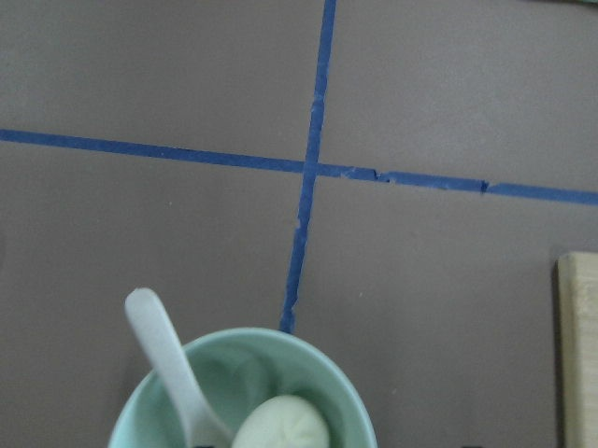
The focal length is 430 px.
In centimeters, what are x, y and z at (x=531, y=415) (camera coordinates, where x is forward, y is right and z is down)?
(30.7, 16.5, 13.8)

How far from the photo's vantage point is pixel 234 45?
1.301 ft

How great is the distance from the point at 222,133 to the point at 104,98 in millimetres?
113

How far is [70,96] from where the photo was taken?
1.262 ft

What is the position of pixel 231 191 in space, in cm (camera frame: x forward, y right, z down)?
(35.7, -5.7, -2.5)

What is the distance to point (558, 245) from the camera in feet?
1.120

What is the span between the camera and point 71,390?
1.039 feet

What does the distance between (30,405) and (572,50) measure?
1.758 ft

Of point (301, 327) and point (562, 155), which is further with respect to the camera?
point (562, 155)

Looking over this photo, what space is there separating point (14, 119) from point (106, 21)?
12.3 centimetres

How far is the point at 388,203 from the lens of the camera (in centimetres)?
35.2

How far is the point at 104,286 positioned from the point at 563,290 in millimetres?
354

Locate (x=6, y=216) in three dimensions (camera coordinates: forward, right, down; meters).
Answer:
(0.355, -0.242, -0.005)

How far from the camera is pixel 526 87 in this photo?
0.380 metres

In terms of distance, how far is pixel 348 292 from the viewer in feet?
1.092

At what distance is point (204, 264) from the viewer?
13.41 inches

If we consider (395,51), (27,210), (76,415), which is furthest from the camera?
(395,51)

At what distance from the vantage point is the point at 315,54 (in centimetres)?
39.1

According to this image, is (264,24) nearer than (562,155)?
No

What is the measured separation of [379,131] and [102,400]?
30.3cm

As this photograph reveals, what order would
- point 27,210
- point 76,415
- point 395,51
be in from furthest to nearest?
point 395,51, point 27,210, point 76,415

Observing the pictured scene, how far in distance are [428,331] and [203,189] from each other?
211 millimetres

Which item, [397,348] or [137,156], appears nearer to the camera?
[397,348]
